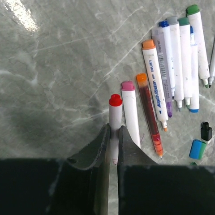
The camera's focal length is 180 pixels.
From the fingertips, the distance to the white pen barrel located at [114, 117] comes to 2.1 cm.
